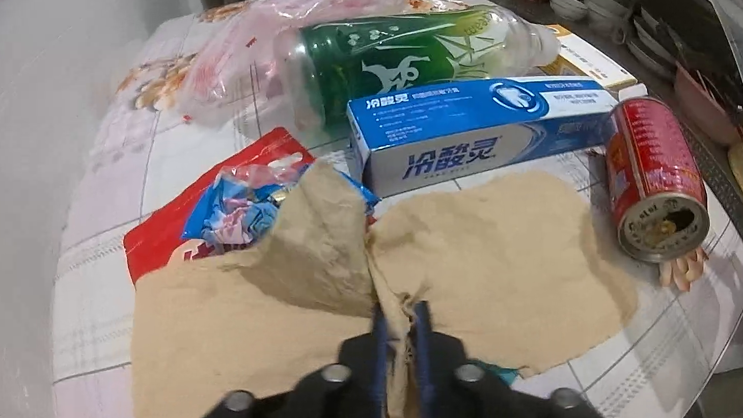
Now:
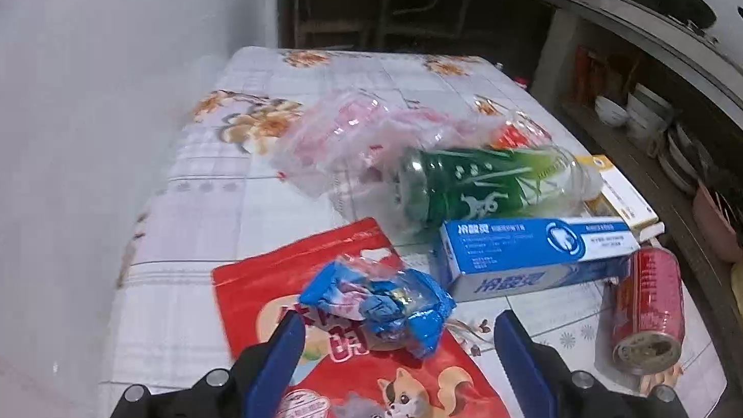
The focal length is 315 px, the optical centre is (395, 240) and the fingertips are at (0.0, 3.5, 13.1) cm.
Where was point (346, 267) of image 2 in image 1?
[230, 182]
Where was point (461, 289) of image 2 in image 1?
[379, 176]
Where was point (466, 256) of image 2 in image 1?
[377, 130]
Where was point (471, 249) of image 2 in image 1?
[384, 122]
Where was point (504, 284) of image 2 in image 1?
[444, 160]
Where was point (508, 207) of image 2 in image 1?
[435, 74]
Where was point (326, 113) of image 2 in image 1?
[217, 39]
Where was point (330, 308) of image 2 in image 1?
[213, 236]
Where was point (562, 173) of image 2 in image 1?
[498, 26]
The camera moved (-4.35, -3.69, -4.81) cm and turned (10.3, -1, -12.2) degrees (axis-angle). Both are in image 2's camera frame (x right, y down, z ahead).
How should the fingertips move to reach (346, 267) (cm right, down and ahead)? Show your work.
Same point in image 1: (230, 182)
Lens distortion: too large to triangulate
Estimated depth ≈ 18.0 cm
Right of the camera = (x - centre x) × depth / focal length = (346 - 395) × 18.0 / 315 = -2.8 cm
Down from the camera = (y - centre y) × depth / focal length = (267 - 240) × 18.0 / 315 = 1.5 cm
From the fingertips = (right, down, depth) - fingertips = (-2.8, 1.5, 18.0) - (0.0, 3.5, 13.1) = (-2.8, -2.0, 4.9) cm
Is that point where the fingertips would close? no
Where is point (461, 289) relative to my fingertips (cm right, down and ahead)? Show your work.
Same point in image 1: (379, 176)
Lens distortion: small
Corrected for the turn = (379, 176) rotated by (-10.3, 1, 12.2) degrees = (392, 232)
Shift in x = 392 - 461 = -69 px
Pixels from centre = 392 - 395 = -3 px
Depth = (focal length × move right - pixels from centre × move ahead) / shift = (315 × (-4.35) - (-3) × (-4.81)) / (-69) = (-1370.25 - 14.43) / (-69) = -1384.68 / (-69) = 20.1 cm
Right of the camera = (x - centre x) × depth / focal length = (461 - 395) × 20.1 / 315 = 4.2 cm
Down from the camera = (y - centre y) × depth / focal length = (289 - 240) × 20.1 / 315 = 3.1 cm
From the fingertips = (right, down, depth) - fingertips = (4.2, 3.1, 20.1) - (0.0, 3.5, 13.1) = (4.2, -0.4, 7.0) cm
Is that point where the fingertips would close? no
